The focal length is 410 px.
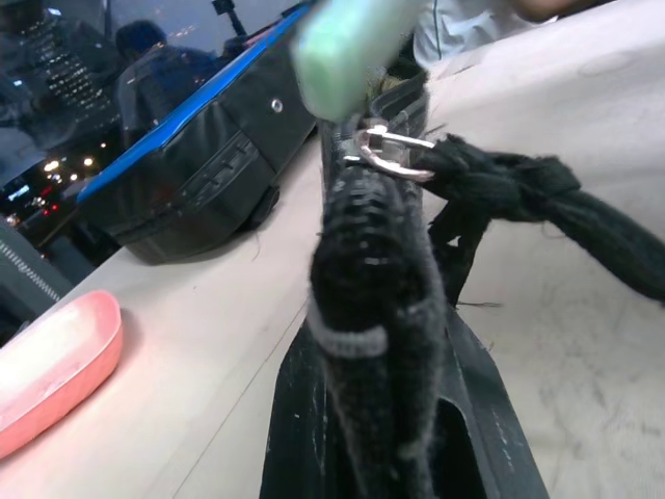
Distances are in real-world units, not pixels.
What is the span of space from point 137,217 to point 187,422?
0.793 ft

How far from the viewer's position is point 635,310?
16.8 centimetres

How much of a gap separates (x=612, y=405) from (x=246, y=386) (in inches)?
7.33

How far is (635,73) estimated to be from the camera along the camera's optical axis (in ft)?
1.059

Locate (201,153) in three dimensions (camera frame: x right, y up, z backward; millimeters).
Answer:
(-122, 92, -375)

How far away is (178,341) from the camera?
1.089 feet

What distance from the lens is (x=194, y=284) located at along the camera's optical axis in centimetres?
40.3

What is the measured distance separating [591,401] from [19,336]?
0.447m

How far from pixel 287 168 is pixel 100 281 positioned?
0.284m

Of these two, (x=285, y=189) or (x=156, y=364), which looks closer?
(x=156, y=364)

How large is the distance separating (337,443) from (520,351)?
145mm

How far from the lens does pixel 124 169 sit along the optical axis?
1.232 feet

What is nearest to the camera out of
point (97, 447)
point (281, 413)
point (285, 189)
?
point (281, 413)

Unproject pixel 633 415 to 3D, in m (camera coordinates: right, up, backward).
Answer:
(0.102, -0.055, -0.139)

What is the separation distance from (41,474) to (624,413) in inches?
13.45

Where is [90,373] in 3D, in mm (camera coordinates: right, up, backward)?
(-184, -91, -306)

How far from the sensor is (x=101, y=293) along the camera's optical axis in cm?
39.4

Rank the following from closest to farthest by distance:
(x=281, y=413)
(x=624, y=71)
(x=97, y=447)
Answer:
(x=281, y=413)
(x=97, y=447)
(x=624, y=71)

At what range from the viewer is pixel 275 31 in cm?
51.8

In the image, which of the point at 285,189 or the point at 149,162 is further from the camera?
the point at 285,189

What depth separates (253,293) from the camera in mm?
335

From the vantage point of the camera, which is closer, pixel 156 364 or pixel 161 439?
pixel 161 439

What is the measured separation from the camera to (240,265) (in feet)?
1.276
